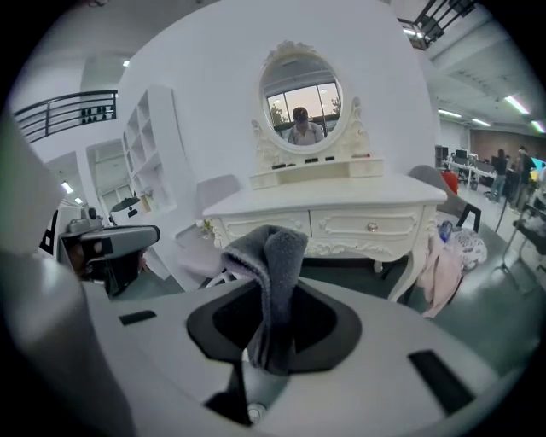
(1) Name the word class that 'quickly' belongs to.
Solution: Adverb
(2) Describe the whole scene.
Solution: A gripper holds a grey cloth in front of an ornate white dressing table with an oval mirror, in which a person is reflected. White shelves and a robotic-looking device are on the left, while clothes lie over a chair on the right. Behind that is an open, office-like room with people and ceiling lights.
(3) How far into the scene is the point at (302, 178), counting from the camera in millimetres? A rough figure will do. Tell me briefly.
Solution: The point at (302, 178) sits 667 millimetres from the camera.
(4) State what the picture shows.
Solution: The picture shows a wide-angle view of a gripper holding a grey cloth in front of a white dressing table with an oval mirror.
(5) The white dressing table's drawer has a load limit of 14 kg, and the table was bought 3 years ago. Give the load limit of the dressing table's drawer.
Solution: The drawer's load limit is 14 kg.
(6) Are the camera and the cloth at (270, 277) more than 100 millimetres apart? Write 1 for yes and 0 for no.
Solution: 0
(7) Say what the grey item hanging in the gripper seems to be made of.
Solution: It seems to be made of soft, fuzzy fabric.
(8) Estimate depth: the dressing table at (328, 208). Report lengths in millimetres. A rough figure will do. Tell me briefly.
Solution: The dressing table at (328, 208) sits 392 millimetres from the camera.
